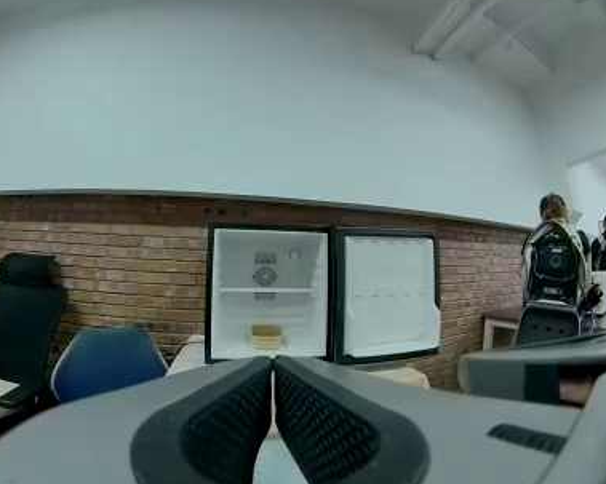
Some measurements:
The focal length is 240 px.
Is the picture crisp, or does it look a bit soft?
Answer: It looks a bit soft, with fine details blurred.
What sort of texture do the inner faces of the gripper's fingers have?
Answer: A dark, bumpy grid-like texture.
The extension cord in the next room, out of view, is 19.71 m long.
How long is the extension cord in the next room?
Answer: The extension cord is 19.71 m long.
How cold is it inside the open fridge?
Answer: Can't tell from a photo.
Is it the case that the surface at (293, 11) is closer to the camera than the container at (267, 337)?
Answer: no
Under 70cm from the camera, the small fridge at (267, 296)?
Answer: no
